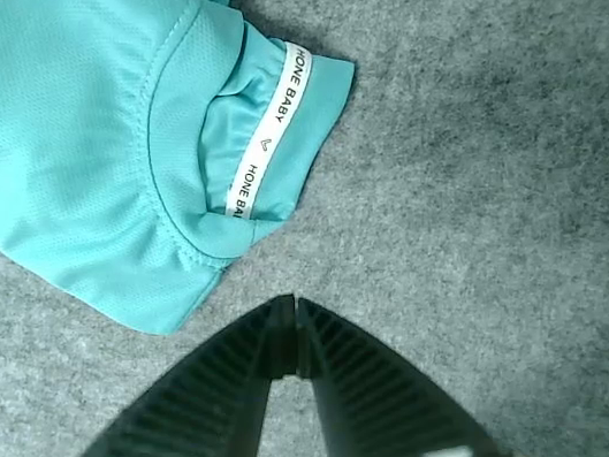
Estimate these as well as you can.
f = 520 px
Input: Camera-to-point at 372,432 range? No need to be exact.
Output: It's 9 cm away.
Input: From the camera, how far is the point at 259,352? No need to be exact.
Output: The depth is 11 cm.
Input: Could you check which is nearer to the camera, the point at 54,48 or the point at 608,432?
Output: The closer one is the point at 54,48.
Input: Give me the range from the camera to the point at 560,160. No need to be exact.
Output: It's roughly 20 cm from the lens.
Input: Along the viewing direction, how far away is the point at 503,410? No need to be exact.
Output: 22 cm.
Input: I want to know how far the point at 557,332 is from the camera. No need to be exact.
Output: 21 cm, roughly.
